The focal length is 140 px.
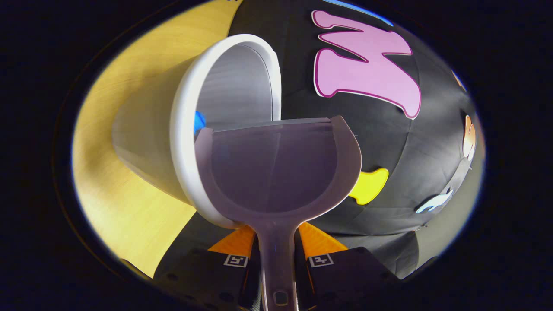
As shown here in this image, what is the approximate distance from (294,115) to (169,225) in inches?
21.75

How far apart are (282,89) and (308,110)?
3.91 inches

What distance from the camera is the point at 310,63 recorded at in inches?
10.76

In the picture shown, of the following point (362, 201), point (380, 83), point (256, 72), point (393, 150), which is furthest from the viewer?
point (362, 201)

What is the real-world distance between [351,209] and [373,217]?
15.2 cm

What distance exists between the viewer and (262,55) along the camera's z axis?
14.4 cm

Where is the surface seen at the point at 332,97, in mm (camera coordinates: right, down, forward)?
(140, -178, 305)

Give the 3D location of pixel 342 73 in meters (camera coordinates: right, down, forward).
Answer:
(0.166, -0.246, 0.259)

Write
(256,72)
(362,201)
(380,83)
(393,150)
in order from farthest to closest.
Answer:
1. (362,201)
2. (393,150)
3. (380,83)
4. (256,72)

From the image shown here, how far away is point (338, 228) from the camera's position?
528 mm

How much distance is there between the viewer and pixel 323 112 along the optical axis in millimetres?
331

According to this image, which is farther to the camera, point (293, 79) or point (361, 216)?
point (361, 216)

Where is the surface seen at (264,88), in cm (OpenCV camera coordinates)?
(-2.1, -13.5, 20.7)

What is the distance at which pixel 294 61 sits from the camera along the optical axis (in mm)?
282

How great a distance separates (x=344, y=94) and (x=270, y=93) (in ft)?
0.672

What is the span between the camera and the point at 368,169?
0.361m

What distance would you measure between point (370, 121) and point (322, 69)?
0.198 m

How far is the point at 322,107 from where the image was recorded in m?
0.327

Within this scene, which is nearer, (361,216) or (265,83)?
(265,83)

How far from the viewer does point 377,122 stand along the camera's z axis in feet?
0.953

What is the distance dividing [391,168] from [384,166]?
1.17 inches

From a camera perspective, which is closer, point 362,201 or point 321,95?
point 321,95
